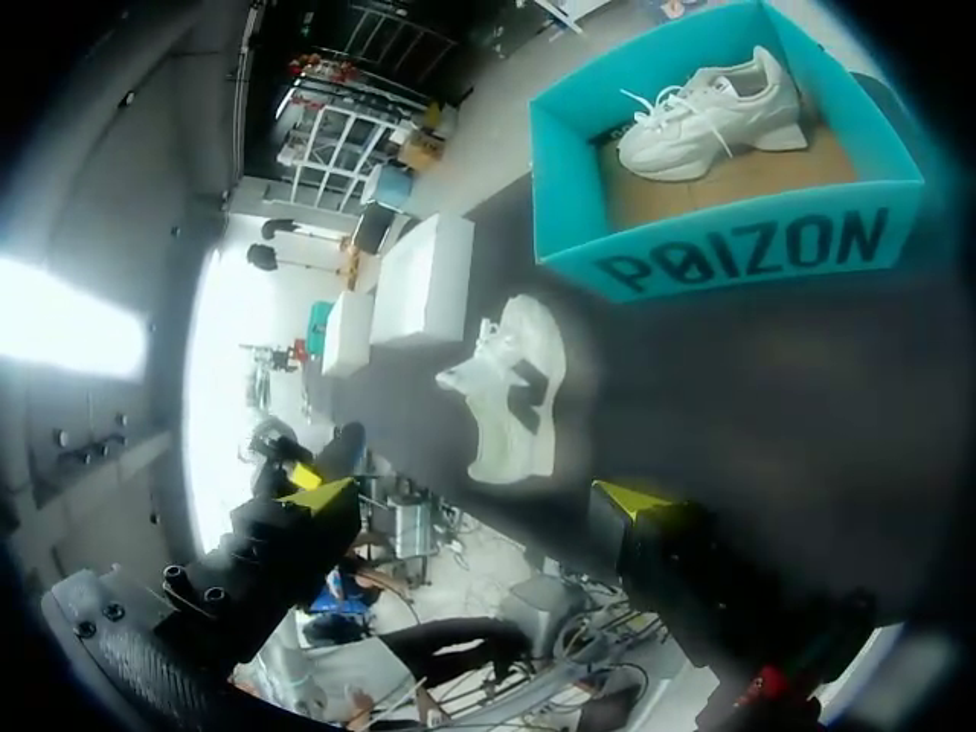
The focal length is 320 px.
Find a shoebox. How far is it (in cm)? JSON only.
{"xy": [618, 243], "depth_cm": 24.3}
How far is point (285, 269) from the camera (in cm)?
394.3
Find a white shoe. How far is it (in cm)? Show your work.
Pixel: (520, 351)
Opposite edges: (486, 321), (539, 474)
Apparent size = sqrt((539 - 486)^2 + (474 - 321)^2) = 162 px
True size ≈ 24.6 cm
Distance = focal length * true size / apparent size = 320 * 24.6 / 162 = 48.6 cm
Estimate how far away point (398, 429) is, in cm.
94.7
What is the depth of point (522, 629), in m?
0.974
